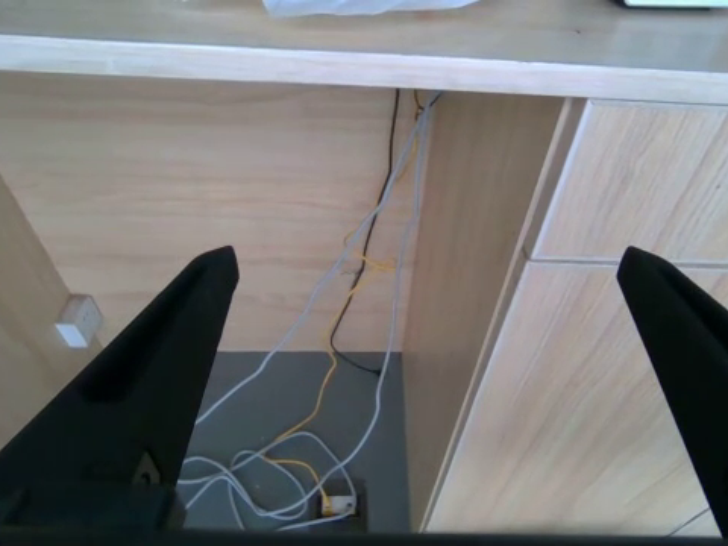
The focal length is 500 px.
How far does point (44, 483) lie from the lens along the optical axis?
0.223ft

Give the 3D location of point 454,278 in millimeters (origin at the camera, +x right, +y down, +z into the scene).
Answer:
(111, 8, 607)

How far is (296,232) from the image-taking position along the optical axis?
3.201ft

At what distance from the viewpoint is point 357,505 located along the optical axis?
1.005 meters

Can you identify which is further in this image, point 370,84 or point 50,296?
point 50,296

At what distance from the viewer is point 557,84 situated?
27.5cm

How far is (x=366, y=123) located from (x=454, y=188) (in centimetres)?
25.8

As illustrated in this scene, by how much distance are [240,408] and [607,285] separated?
3.050 ft

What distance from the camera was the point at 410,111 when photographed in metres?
0.770

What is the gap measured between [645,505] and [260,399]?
80.3cm

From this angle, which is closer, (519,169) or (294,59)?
(294,59)

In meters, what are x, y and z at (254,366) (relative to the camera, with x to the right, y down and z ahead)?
(-0.263, 0.227, 1.207)

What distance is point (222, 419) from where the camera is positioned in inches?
44.32

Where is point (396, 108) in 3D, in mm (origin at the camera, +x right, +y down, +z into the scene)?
(51, -254, 775)

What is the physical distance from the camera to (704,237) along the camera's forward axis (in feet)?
1.193

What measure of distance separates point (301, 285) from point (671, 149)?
851 mm

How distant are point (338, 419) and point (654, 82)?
3.206ft

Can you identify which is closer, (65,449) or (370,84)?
(65,449)

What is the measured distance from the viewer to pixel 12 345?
938 millimetres

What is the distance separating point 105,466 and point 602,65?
293 millimetres

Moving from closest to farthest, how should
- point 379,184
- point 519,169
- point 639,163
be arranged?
1. point 639,163
2. point 519,169
3. point 379,184

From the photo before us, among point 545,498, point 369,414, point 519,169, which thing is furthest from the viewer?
point 369,414

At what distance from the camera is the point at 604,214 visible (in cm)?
34.8
